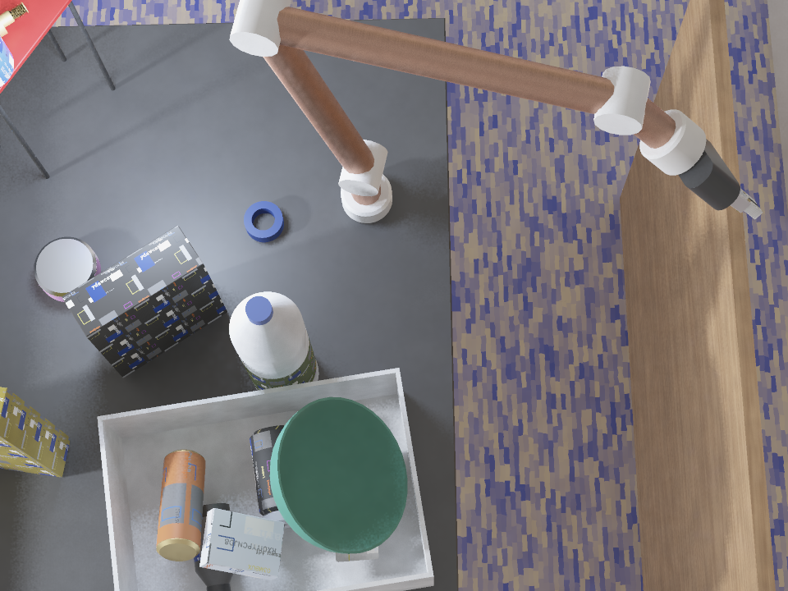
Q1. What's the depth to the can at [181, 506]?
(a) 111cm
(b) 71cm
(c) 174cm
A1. c

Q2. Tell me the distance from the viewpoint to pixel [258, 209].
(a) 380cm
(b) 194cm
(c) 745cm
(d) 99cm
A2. b

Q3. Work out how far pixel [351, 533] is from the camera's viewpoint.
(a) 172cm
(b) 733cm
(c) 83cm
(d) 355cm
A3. a

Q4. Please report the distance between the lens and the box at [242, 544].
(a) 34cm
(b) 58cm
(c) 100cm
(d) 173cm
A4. d

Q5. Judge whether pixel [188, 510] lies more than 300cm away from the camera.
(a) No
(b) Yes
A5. a

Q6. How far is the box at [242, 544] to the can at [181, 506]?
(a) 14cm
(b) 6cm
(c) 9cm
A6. c

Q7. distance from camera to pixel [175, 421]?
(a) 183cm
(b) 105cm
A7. a

